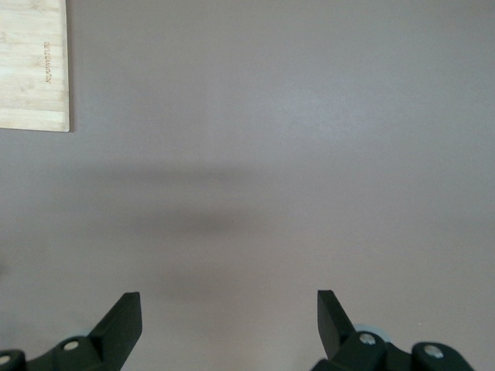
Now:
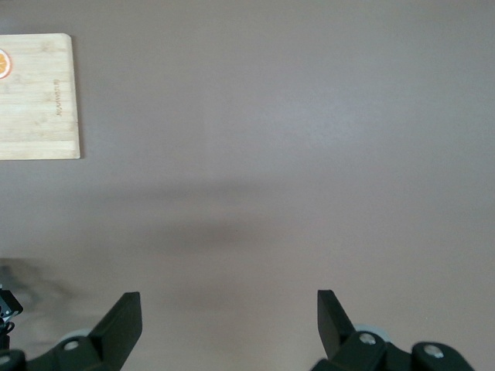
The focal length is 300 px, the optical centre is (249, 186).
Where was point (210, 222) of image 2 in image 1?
[206, 210]
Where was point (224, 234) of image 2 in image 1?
[219, 224]
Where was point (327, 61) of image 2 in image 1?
[343, 48]
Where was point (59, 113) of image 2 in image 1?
[48, 80]
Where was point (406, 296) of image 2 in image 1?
[401, 299]
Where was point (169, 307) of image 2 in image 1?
[156, 295]
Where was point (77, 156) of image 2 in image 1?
[66, 129]
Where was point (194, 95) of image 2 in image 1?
[198, 73]
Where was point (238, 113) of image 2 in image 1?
[244, 96]
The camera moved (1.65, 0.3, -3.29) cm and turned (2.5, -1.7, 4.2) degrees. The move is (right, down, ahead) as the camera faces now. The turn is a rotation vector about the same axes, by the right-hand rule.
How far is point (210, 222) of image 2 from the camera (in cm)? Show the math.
Same point in image 1: (206, 210)
Lens distortion: small
With the camera's turn undone = (206, 210) rotated by (-2.5, 1.7, -4.2) degrees = (217, 226)
Disparity in x = 217 - 210 = 7 px, too small to triangulate
Estimated depth: about 61.1 cm
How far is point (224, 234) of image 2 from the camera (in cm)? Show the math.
Same point in image 1: (219, 224)
Lens distortion: small
With the camera's turn undone = (219, 224) rotated by (-2.5, 1.7, -4.2) degrees = (231, 239)
Disparity in x = 231 - 224 = 7 px, too small to triangulate
Estimated depth: about 61.2 cm
